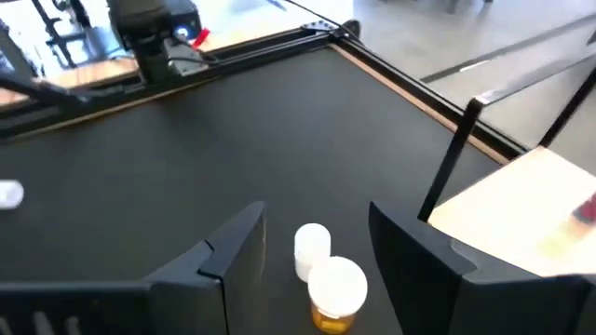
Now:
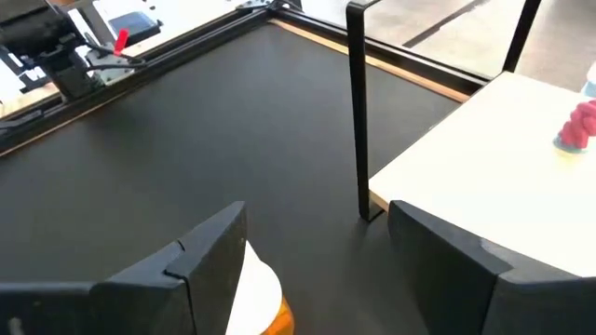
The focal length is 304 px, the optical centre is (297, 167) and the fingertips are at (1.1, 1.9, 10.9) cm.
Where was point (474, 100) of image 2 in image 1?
[511, 166]
